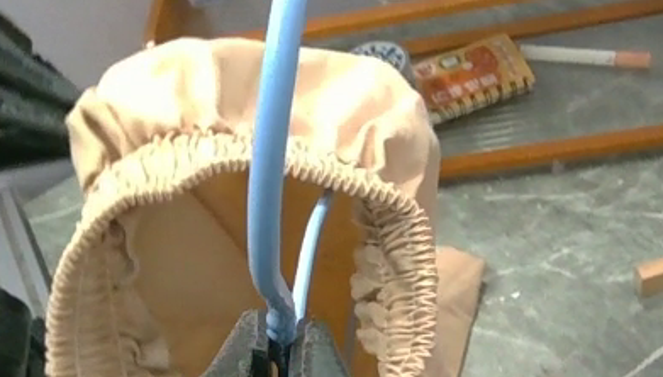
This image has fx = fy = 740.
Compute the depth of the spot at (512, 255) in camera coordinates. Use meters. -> 0.594 m.
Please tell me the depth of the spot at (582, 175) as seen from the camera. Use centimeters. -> 63.1 cm.
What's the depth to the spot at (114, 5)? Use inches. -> 29.2 in.
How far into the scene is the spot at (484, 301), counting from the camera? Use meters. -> 0.573 m.
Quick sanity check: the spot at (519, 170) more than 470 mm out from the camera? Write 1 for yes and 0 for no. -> 1
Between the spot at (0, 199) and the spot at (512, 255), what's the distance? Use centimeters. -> 53.7 cm.
